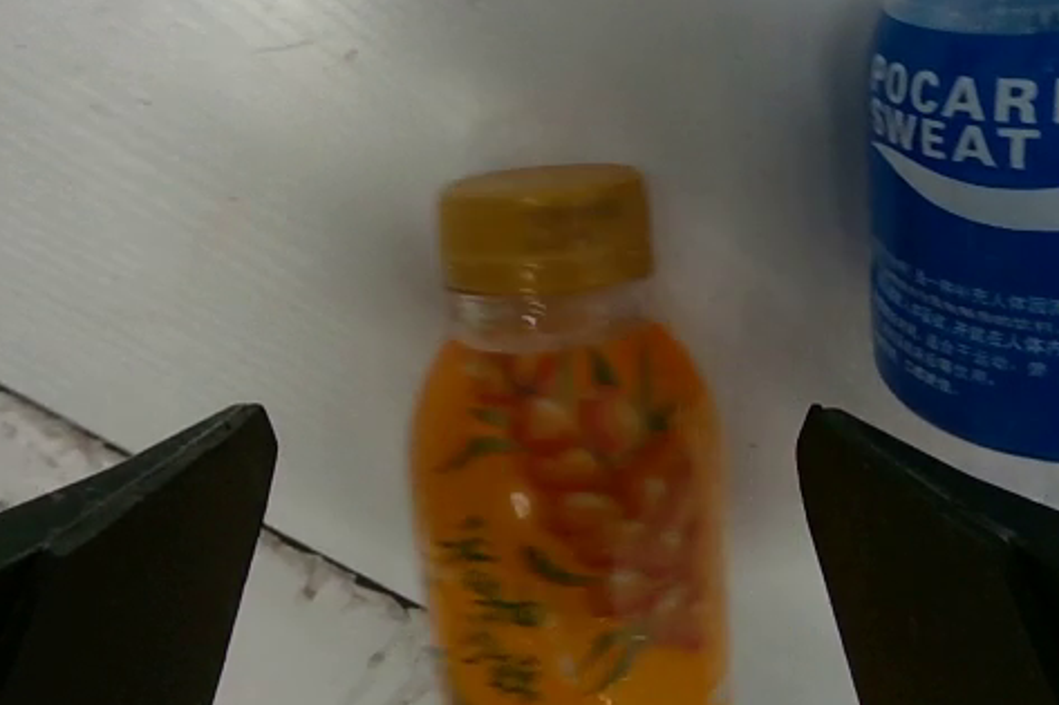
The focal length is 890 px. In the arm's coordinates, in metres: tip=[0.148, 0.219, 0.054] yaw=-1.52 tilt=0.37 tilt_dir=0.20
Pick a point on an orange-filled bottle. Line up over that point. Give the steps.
Orange-filled bottle: at (569, 482)
Spot straight below the gripper: (529, 424)
Gap right in the image ≈ 0.007 m
Gap up in the image ≈ -0.008 m
Image right, in the arm's axes = (cos(yaw), sin(yaw)) = (cos(-1.52), sin(-1.52)) = (0.051, -0.999)
Image up, in the arm's axes = (-sin(yaw), cos(yaw)) = (0.999, 0.051)
Move = gap right × image right + gap up × image up = 0.007 × (0.051, -0.999) + (-0.008) × (0.999, 0.051) = (-0.008, -0.007) m
Target = tip + move = (0.148, 0.219) + (-0.008, -0.007) = (0.140, 0.212) m
Length of the move = √((-0.008)² + (-0.007)²) = 0.011 m
Lined up to begin with (within 0.02 m)? 0.011 < 0.02, so yes
